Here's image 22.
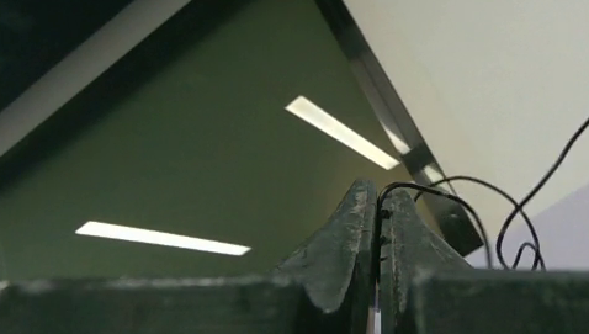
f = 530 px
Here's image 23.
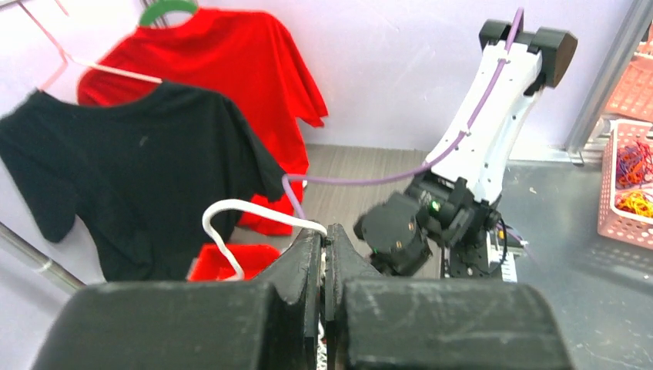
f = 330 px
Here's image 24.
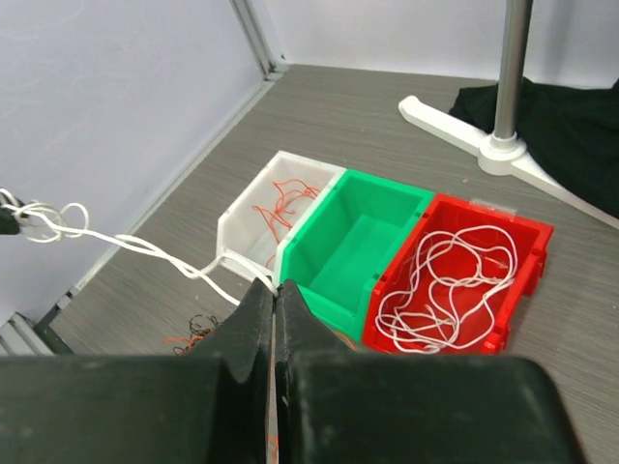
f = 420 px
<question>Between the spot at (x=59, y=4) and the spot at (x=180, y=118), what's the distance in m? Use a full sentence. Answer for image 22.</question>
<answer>Taking depth into account, the spot at (x=59, y=4) and the spot at (x=180, y=118) are 0.35 meters apart.</answer>
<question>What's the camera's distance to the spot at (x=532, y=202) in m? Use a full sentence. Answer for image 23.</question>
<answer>Looking through the camera, the spot at (x=532, y=202) is about 0.72 meters away.</answer>
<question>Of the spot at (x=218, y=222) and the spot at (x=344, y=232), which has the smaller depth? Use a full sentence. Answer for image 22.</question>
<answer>In the depth comparison of the spot at (x=218, y=222) and the spot at (x=344, y=232), the closer one is the spot at (x=344, y=232).</answer>
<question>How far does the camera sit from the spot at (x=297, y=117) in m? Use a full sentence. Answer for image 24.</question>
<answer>Looking through the camera, the spot at (x=297, y=117) is about 0.79 meters away.</answer>
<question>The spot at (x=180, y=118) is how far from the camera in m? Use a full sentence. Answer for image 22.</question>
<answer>The spot at (x=180, y=118) is at a depth of 1.30 meters.</answer>
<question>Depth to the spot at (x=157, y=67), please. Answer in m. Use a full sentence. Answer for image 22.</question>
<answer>The distance between the camera and the spot at (x=157, y=67) comes out to 1.36 meters.</answer>
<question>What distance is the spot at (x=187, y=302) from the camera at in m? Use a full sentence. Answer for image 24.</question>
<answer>The spot at (x=187, y=302) is at a depth of 0.59 meters.</answer>
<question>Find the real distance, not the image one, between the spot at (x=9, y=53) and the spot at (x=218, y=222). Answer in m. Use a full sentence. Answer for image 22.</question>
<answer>The direct distance between the spot at (x=9, y=53) and the spot at (x=218, y=222) works out to 0.61 meters.</answer>
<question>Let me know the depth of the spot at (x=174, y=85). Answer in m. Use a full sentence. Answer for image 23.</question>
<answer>Measured from the camera, the spot at (x=174, y=85) is 0.50 meters away.</answer>
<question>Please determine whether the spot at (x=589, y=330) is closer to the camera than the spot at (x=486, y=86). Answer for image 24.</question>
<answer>yes</answer>
